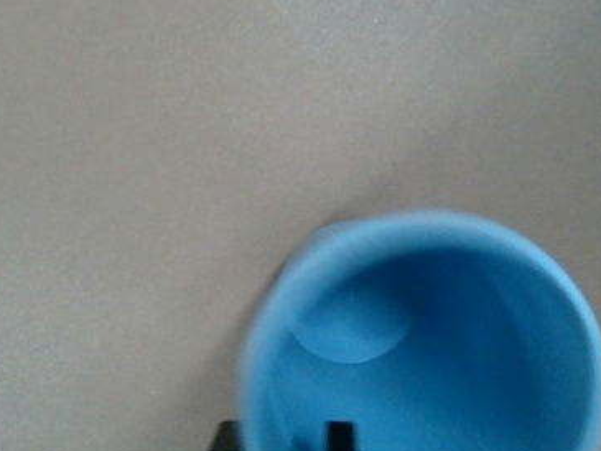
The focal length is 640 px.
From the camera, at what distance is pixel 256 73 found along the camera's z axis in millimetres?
235

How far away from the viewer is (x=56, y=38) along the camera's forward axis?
9.01 inches

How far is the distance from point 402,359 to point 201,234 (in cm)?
8.5

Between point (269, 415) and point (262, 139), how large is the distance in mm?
104

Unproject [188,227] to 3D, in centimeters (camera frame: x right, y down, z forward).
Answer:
(-4.1, 0.1, 23.5)

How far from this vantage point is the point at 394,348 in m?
0.229

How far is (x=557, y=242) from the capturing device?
246 millimetres

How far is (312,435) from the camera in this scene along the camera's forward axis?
0.185m

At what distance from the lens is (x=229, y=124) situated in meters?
0.235

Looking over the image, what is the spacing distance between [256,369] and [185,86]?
11.1cm

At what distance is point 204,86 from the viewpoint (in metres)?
0.234

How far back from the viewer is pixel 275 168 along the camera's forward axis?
23.7cm

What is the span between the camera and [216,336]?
0.237 meters

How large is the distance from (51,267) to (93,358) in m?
0.036

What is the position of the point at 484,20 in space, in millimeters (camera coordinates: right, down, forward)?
(70, -77, 240)

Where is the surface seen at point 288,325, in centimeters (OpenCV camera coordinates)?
(-0.4, 3.3, 21.0)

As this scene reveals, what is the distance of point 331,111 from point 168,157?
0.203ft

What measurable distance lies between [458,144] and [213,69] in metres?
0.095
